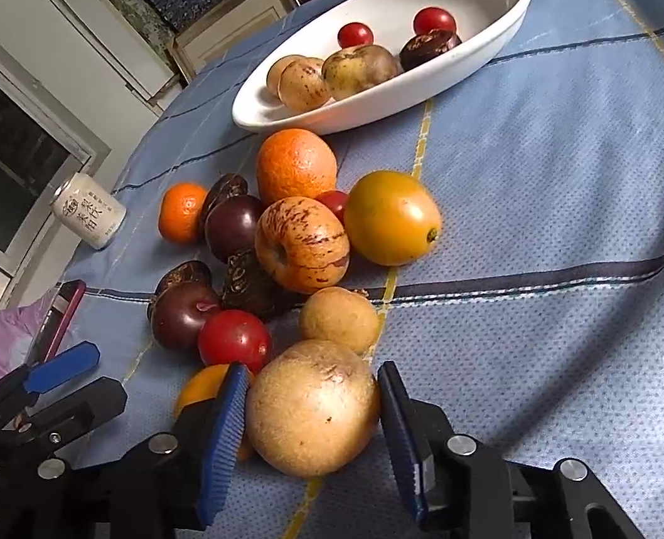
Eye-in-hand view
How far does point [127, 145] sit from point [342, 361]? Give it in inches. Digits only.

62.8

How far does point [594, 313] sit from point [542, 58]? Give it in inches. Digits only.

6.7

How far does point [75, 188] sit from point [156, 374]? Give it in inches. Digits only.

11.4

farther from camera: point [156, 374] or point [594, 313]?

point [156, 374]

Of the two, point [342, 361] and point [542, 58], which is closest to the camera?

point [342, 361]

What's the range from the camera to point [179, 134]? Give it in inches. Digits only.

19.2

I'd like to know which is nearer the camera: point [127, 145] or point [75, 188].

point [75, 188]

